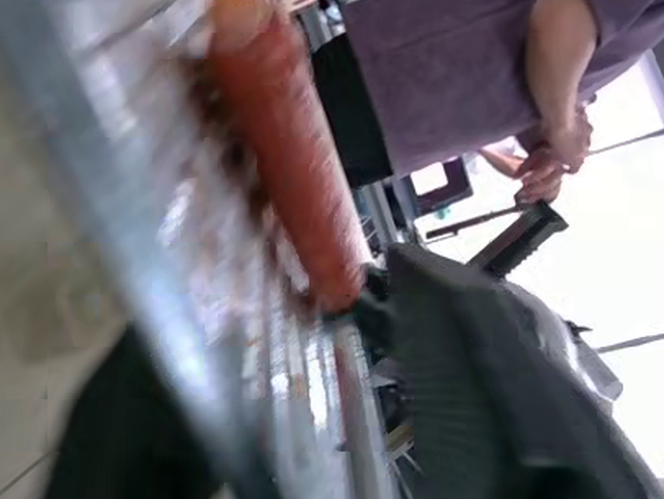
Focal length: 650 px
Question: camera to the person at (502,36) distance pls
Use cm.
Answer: 95.5 centimeters

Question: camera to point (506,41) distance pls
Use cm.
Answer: 95.6 centimeters

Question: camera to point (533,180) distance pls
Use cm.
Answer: 99.9 centimeters

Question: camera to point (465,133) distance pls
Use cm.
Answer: 99.5 centimeters

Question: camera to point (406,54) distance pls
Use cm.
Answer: 94.7 centimeters

